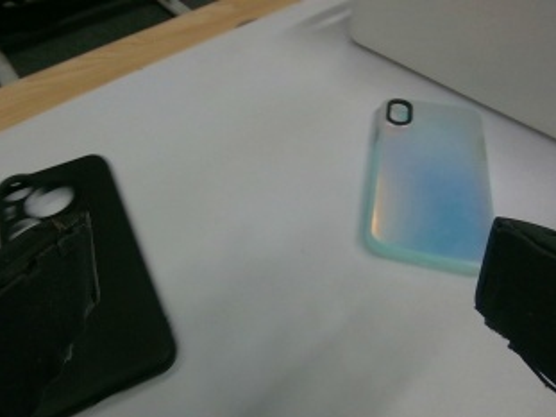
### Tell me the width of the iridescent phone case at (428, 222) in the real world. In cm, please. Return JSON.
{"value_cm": 7.8}

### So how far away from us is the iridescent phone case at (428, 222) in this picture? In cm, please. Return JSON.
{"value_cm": 24.5}

